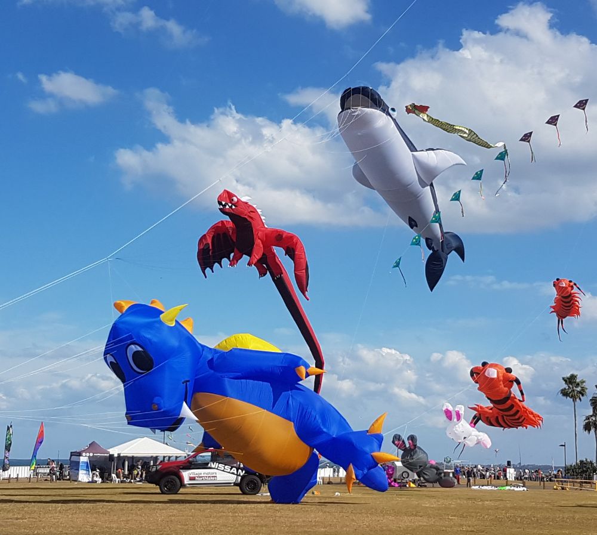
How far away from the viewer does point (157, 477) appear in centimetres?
2586

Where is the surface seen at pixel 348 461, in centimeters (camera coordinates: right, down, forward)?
(130, 507, 1897)

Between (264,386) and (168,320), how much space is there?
3128 millimetres

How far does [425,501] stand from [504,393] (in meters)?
9.23

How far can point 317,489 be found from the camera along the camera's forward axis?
32531mm

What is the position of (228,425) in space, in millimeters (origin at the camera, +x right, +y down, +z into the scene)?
(-1747, 3974, 18219)

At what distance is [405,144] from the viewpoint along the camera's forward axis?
1977cm

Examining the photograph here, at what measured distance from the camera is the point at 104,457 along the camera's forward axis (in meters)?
44.4

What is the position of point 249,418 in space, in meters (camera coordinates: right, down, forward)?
(-1.22, 3.82, 18.25)

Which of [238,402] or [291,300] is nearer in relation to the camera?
[238,402]

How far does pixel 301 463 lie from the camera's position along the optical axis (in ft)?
63.3

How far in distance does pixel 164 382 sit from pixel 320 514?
477cm

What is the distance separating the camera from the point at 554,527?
15.1 meters

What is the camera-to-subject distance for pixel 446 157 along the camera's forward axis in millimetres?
21297

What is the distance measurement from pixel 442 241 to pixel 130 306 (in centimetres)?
1079

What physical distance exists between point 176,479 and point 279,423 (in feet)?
29.6

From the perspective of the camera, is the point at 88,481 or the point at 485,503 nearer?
the point at 485,503

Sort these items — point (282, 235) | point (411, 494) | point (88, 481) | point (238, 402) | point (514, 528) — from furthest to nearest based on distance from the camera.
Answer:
point (88, 481)
point (411, 494)
point (282, 235)
point (238, 402)
point (514, 528)

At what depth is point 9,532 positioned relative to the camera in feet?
39.7

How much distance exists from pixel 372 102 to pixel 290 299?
295 inches

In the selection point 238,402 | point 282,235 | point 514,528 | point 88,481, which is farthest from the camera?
point 88,481

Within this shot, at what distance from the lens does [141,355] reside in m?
16.9
